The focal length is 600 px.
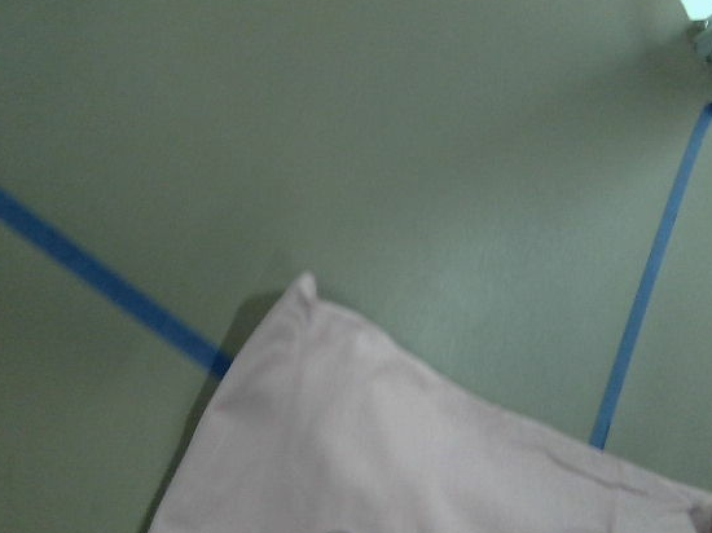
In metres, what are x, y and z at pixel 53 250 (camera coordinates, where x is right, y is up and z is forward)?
(-0.121, 0.007, 0.238)

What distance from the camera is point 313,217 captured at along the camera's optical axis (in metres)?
0.290

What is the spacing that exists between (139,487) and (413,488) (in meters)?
0.119

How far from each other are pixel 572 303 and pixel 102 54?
272 millimetres

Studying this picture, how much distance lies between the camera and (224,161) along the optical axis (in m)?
0.281

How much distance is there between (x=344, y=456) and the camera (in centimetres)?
25.9

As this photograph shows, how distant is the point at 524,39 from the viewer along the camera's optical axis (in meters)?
0.387

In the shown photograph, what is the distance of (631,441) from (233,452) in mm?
220

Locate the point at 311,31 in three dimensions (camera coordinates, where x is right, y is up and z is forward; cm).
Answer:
(-2.4, 12.4, 32.1)

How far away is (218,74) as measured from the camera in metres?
0.292

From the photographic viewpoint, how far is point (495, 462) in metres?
0.292

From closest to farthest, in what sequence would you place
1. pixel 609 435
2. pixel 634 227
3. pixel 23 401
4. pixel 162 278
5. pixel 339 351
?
pixel 23 401
pixel 162 278
pixel 339 351
pixel 609 435
pixel 634 227

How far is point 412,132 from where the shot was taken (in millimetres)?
329

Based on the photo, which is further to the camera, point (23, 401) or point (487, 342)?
point (487, 342)

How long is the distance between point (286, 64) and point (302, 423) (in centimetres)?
18.0

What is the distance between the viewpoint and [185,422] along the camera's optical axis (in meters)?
0.239

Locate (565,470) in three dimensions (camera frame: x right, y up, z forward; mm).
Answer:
(107, -104, 308)

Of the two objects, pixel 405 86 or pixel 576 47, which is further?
pixel 576 47

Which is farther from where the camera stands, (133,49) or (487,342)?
(487,342)

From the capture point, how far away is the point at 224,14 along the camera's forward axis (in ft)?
0.993

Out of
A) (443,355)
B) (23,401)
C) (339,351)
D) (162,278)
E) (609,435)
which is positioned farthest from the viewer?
(609,435)

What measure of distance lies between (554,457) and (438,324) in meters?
0.092

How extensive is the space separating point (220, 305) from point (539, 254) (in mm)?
182
